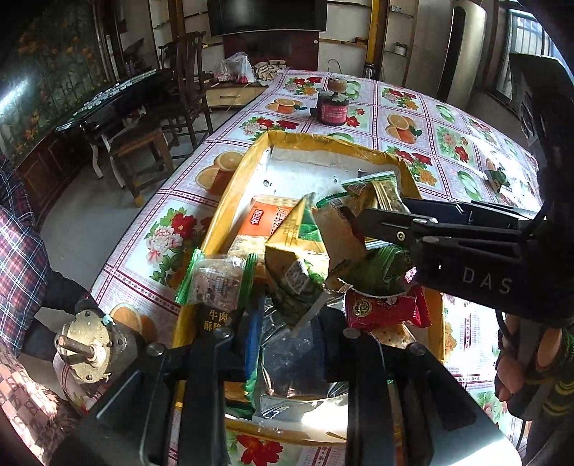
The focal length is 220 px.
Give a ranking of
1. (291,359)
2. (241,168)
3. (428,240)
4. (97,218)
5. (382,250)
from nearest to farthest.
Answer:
(428,240) → (291,359) → (382,250) → (241,168) → (97,218)

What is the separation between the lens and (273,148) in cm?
26.2

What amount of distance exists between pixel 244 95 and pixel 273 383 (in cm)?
224.5

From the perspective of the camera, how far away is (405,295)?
138mm

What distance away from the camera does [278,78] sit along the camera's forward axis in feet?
1.585

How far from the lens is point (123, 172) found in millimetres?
1080

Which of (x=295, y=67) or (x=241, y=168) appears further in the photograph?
(x=295, y=67)

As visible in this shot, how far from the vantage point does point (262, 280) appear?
13.1cm

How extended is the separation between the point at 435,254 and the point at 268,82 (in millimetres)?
2201

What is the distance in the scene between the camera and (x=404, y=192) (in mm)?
230

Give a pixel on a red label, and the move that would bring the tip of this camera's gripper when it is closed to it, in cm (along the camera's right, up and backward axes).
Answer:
(332,108), offset (8.2, 25.5, -19.7)

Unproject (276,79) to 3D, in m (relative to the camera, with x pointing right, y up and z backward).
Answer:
(-0.022, 0.420, -0.484)

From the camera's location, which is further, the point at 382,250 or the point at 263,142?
the point at 263,142

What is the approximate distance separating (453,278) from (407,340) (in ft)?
0.341

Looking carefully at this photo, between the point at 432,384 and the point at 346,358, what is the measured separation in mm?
34

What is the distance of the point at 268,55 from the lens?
175.6 centimetres

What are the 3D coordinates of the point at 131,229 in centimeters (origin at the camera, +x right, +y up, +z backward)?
(-18.3, 0.8, -21.7)

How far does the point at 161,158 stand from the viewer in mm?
1381
